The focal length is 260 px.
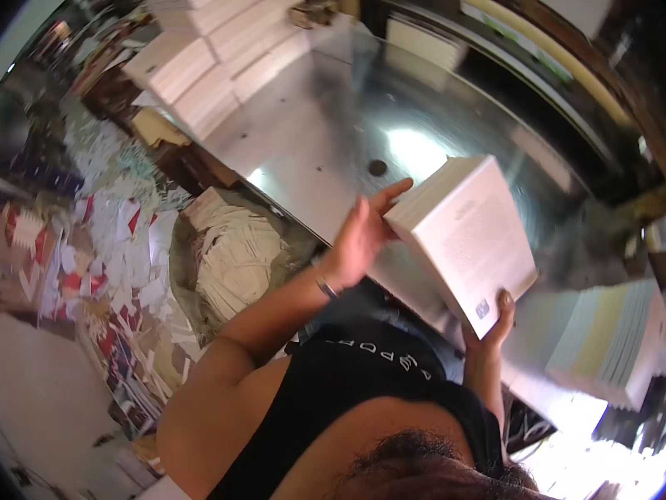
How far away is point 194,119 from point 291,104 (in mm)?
305

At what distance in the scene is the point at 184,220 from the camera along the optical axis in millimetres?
784

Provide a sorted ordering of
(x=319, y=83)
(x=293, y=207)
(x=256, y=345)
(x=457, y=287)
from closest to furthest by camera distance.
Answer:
1. (x=457, y=287)
2. (x=256, y=345)
3. (x=319, y=83)
4. (x=293, y=207)

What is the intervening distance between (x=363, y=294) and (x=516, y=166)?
0.49 m

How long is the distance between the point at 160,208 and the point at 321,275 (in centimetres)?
140.2

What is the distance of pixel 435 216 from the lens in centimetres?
25.3

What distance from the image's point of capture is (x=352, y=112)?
2.546 feet

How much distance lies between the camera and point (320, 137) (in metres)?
0.83

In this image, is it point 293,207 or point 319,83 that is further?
point 293,207

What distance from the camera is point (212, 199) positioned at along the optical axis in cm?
85.3

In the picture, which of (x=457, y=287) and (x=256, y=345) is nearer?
(x=457, y=287)

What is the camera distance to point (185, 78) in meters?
0.36

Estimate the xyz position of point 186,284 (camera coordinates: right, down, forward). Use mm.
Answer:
(-438, 101, 677)

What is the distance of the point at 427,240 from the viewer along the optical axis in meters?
0.26

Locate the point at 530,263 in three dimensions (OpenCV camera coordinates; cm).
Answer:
(29.0, 2.0, 29.7)

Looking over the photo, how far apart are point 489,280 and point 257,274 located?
1.944ft

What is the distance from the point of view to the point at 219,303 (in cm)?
71.3

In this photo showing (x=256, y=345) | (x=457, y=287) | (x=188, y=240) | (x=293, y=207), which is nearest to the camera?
(x=457, y=287)

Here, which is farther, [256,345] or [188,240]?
[188,240]

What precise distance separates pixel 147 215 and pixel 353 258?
1.50m

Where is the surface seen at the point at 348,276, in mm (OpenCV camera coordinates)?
(21, 35, 343)

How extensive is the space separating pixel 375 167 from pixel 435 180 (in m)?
0.21

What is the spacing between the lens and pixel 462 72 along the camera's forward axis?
0.60 meters
